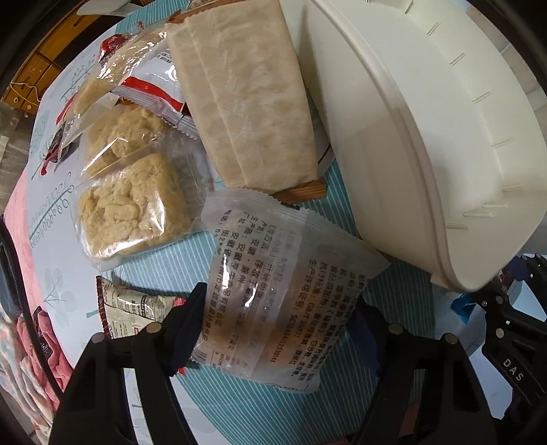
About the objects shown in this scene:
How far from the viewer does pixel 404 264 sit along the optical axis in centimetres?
12.9

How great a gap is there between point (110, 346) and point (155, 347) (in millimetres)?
25

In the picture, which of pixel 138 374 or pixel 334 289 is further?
pixel 334 289

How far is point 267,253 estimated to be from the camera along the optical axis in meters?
0.089

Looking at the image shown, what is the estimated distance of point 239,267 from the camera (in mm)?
88

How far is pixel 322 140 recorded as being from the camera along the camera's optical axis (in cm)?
12.0

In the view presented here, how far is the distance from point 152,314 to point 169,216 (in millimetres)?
68

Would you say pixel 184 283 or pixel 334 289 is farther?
pixel 184 283

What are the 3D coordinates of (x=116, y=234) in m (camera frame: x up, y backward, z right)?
(-0.001, -0.106, -0.098)

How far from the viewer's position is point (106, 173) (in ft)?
0.331

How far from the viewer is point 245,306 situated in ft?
0.295

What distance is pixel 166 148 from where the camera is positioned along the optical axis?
0.117 m

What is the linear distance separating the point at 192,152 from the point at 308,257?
0.324ft

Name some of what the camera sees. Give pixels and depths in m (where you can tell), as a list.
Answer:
- red-and-white packet (154, 85): 0.086 m
- square puffed-rice cake (133, 212): 0.105 m
- small striped sachet (133, 308): 0.117 m
- white bin (427, 136): 0.126 m
- blue striped mat (401, 299): 0.130 m
- long beige wrapped bar (246, 96)

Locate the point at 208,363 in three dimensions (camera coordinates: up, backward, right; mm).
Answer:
(-72, -96, -35)

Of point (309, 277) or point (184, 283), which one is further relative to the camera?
point (184, 283)

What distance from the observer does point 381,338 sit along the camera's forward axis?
69 mm

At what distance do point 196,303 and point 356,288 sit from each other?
2.97 inches
